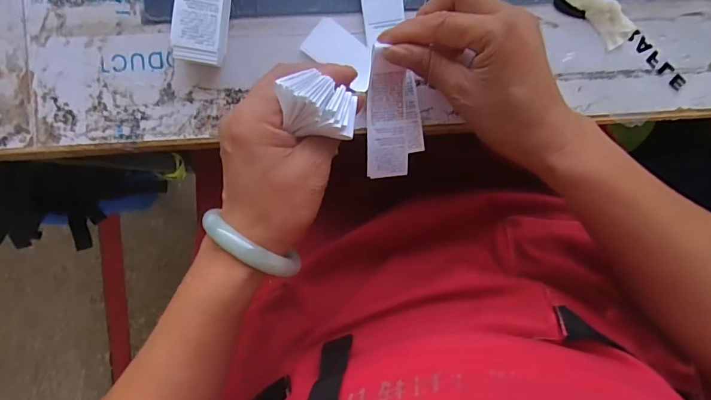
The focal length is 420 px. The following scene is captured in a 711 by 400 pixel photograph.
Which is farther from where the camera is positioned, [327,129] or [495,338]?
[495,338]

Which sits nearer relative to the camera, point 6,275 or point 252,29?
point 252,29

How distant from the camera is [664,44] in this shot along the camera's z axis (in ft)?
1.112

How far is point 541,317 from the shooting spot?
0.955 ft

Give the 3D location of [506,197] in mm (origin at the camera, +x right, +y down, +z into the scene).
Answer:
(132, -2, 371)

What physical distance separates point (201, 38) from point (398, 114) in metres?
0.149

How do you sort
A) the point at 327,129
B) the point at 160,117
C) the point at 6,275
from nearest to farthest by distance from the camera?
the point at 327,129
the point at 160,117
the point at 6,275

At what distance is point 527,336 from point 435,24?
21.4 cm

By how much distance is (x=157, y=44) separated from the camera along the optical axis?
1.032ft

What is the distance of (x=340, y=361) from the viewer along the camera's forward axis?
0.300 m

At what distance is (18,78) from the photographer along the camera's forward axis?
0.308 metres

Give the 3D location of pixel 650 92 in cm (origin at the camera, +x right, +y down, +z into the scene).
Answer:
(23.6, -8.6, 33.8)

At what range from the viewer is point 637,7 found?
1.094 feet

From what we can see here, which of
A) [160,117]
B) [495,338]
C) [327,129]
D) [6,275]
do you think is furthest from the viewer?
[6,275]

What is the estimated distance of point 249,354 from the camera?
355 millimetres

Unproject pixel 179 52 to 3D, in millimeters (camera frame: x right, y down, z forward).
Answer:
(-122, -102, 293)

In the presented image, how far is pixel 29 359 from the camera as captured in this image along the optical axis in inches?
40.52

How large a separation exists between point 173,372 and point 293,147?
152mm

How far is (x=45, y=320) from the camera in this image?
1.032 meters

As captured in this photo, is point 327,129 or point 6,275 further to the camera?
point 6,275

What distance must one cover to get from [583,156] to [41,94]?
14.93 inches

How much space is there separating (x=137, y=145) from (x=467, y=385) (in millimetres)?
282

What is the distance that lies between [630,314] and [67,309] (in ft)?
3.862
